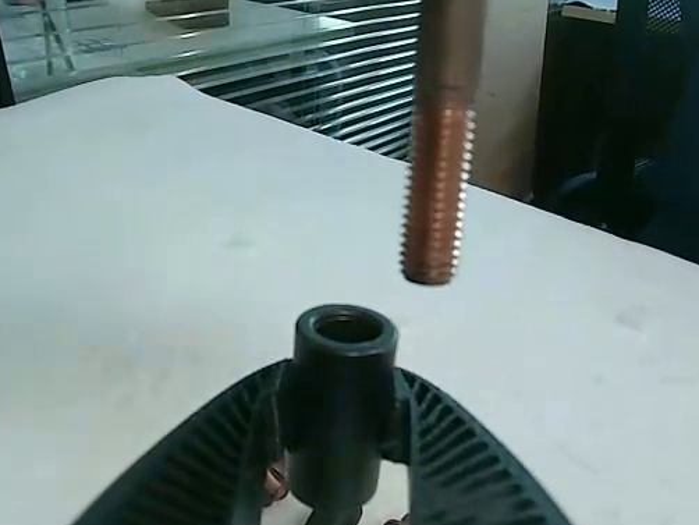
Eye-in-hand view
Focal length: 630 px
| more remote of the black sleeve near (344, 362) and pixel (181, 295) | Pixel (181, 295) |
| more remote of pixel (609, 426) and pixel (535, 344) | Pixel (535, 344) |
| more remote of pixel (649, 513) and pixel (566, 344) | Pixel (566, 344) |
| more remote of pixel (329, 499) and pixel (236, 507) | Pixel (329, 499) |
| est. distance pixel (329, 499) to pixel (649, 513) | 0.20 metres |
